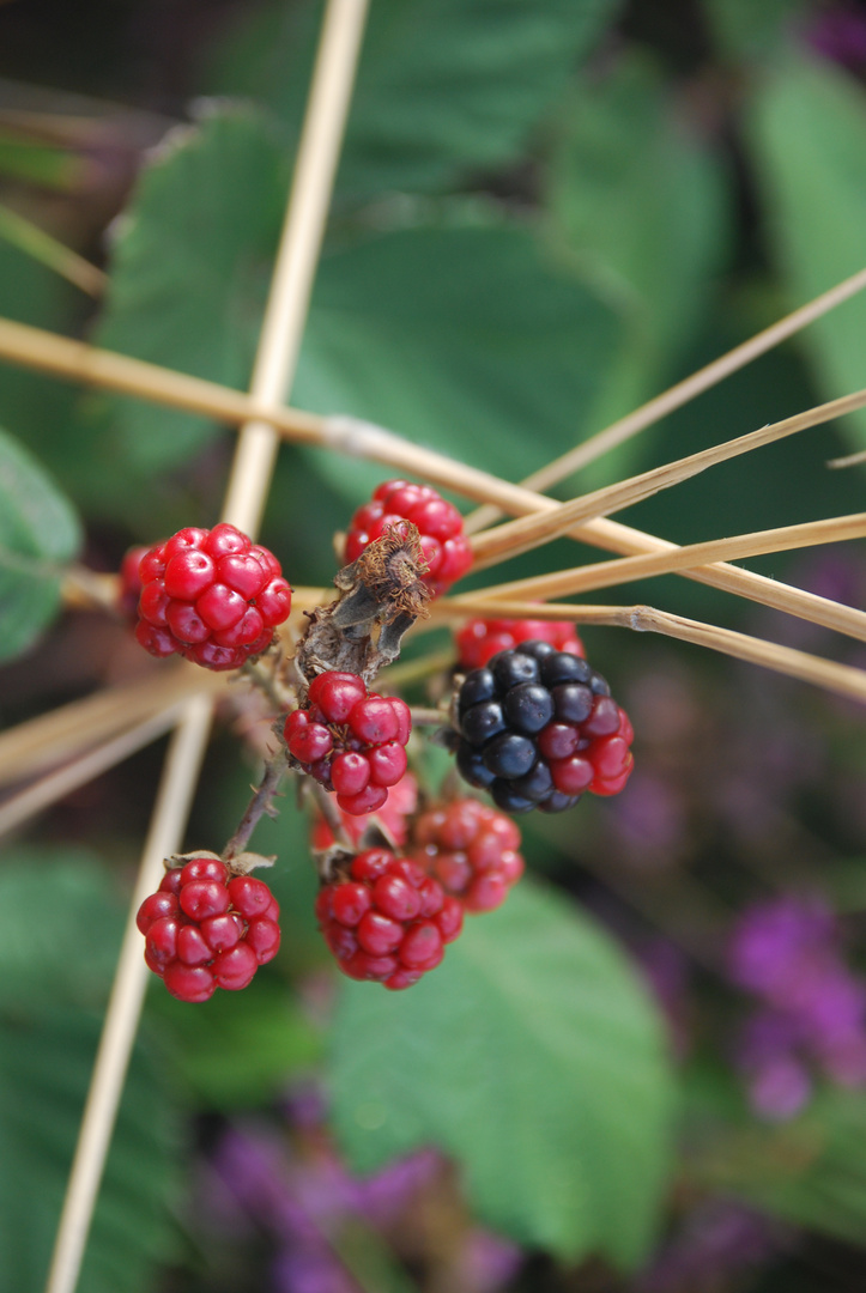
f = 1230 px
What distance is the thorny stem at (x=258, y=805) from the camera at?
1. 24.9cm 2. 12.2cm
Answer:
2
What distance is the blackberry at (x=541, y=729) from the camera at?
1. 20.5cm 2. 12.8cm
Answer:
2
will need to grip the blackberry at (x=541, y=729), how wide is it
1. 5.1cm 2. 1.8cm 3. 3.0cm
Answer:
2
